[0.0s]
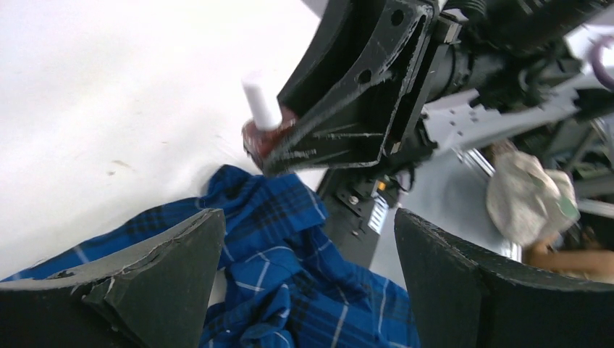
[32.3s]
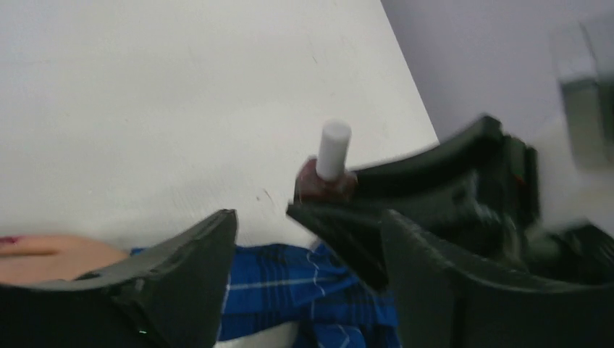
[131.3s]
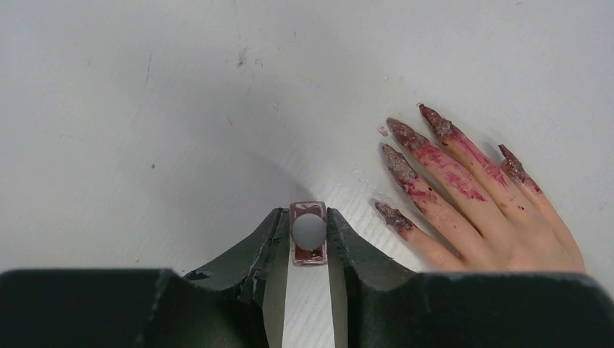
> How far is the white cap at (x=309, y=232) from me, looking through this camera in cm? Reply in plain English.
The camera sees the white cap at (x=309, y=232) at a depth of 13.2cm.
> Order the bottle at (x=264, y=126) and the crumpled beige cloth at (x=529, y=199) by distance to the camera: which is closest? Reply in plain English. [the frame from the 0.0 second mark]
In the comparison between the bottle at (x=264, y=126) and the crumpled beige cloth at (x=529, y=199), the closer to the camera is the bottle.
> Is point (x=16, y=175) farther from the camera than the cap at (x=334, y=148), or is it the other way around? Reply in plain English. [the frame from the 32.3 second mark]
Out of point (x=16, y=175) and the cap at (x=334, y=148), the one further from the camera is point (x=16, y=175).
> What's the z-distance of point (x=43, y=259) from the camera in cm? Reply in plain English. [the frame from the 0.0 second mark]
The distance from the camera to point (x=43, y=259) is 29.8cm.
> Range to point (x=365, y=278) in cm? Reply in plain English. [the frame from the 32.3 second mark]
The distance between the lens and point (x=365, y=278) is 19.2cm.
